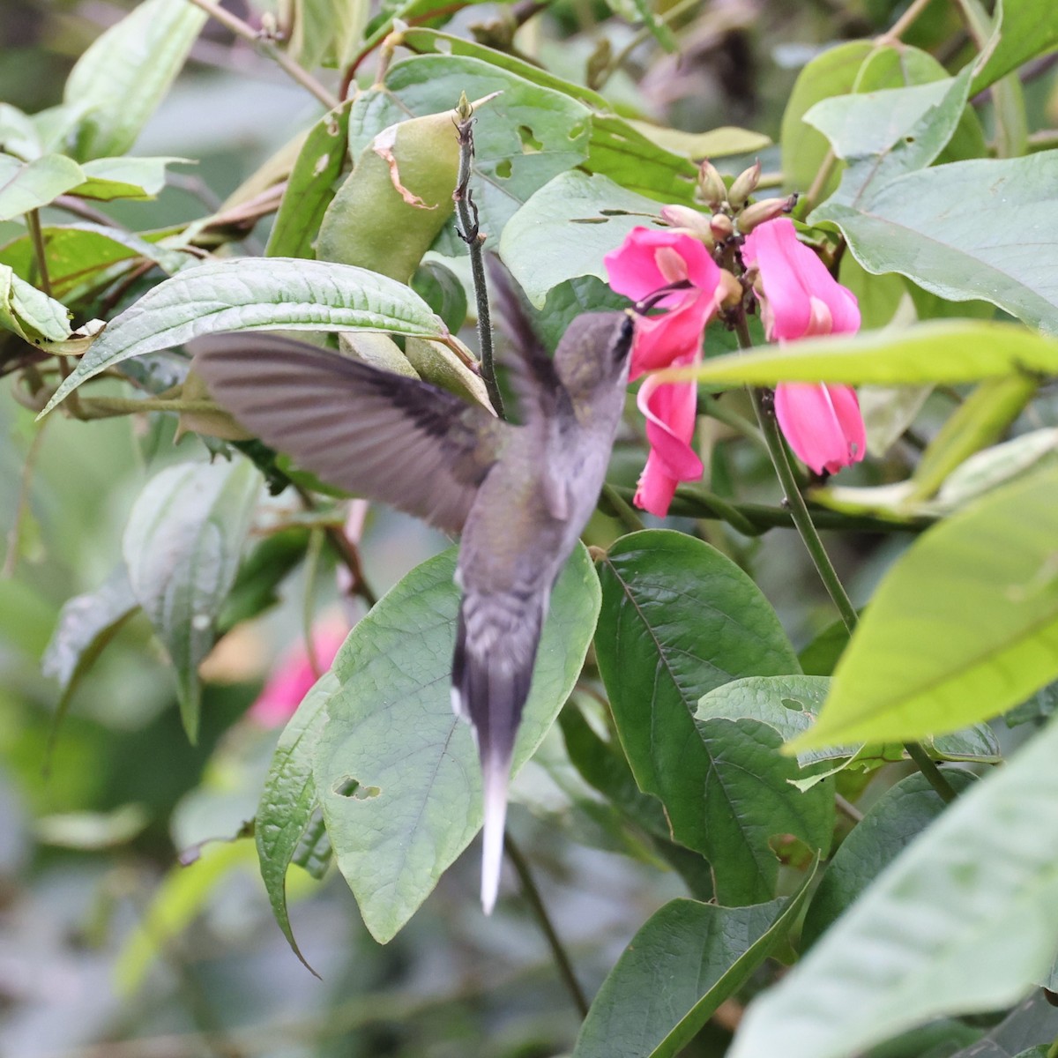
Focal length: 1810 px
**Question:** What is the longest dimension of the thin twig seen at (x=474, y=253)? Tell me briefly.
**Answer:** 0.07 m.

**Question:** Would the green seed pod seen at (x=395, y=199) make it through a 0.01 m-wide passage? Answer yes or no.
**Answer:** no

